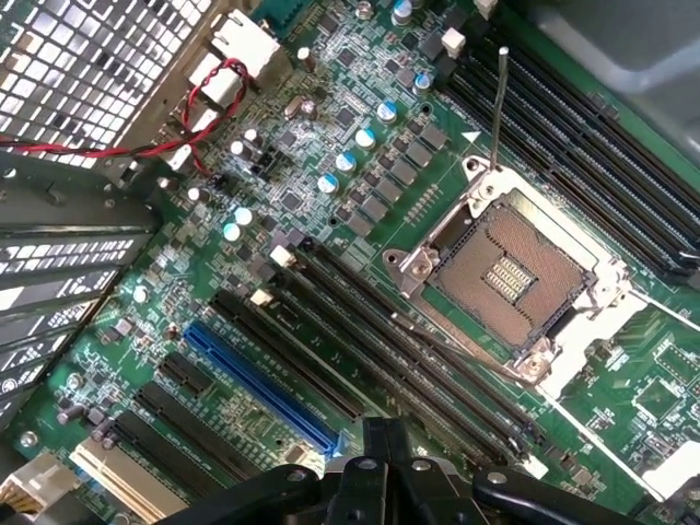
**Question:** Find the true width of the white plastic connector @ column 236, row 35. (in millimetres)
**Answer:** 15 millimetres.

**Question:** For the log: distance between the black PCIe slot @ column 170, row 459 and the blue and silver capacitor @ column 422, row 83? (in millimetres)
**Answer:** 215 millimetres.

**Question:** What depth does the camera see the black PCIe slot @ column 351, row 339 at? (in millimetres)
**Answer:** 203 millimetres.

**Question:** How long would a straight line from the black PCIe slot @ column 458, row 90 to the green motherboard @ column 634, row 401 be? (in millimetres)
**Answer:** 168 millimetres.

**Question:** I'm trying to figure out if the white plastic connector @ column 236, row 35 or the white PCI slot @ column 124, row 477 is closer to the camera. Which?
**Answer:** The white plastic connector.

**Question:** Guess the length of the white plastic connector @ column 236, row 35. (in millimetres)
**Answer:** 33 millimetres.

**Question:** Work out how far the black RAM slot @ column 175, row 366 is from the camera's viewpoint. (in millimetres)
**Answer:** 205 millimetres.

